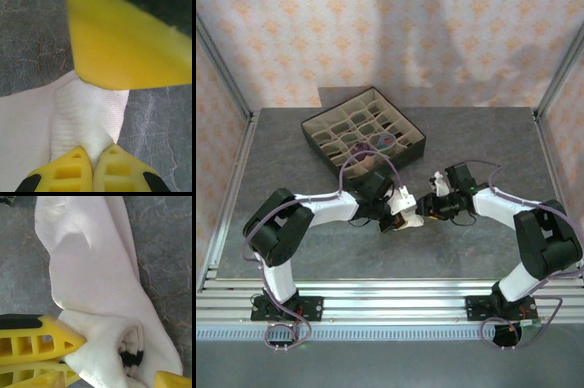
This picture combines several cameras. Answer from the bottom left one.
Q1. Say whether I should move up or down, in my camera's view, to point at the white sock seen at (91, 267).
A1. Up, in its own frame.

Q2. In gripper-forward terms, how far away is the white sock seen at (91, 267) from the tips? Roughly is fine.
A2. That'd be 7 cm.

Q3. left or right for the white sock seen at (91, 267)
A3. Pretty sure it's left.

